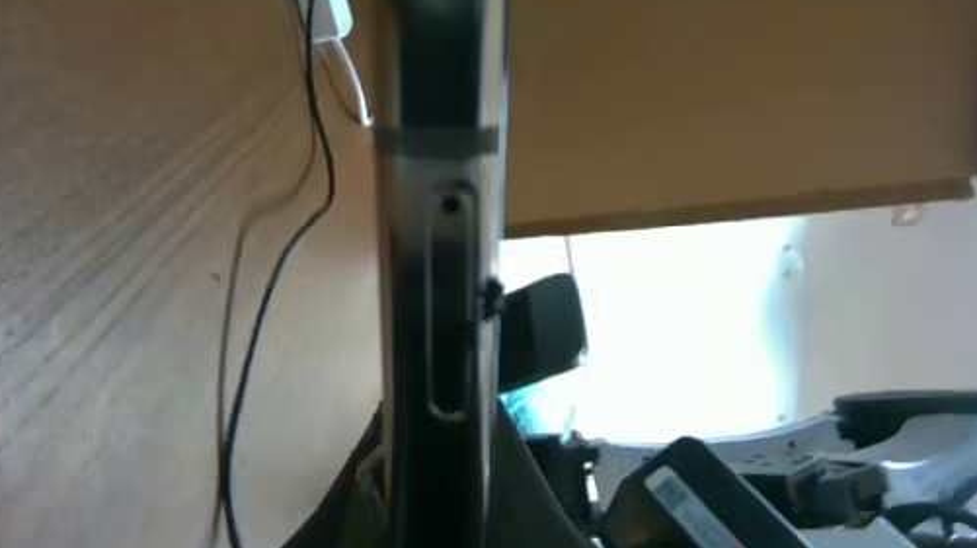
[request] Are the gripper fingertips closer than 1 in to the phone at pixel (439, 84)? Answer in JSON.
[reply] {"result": false}
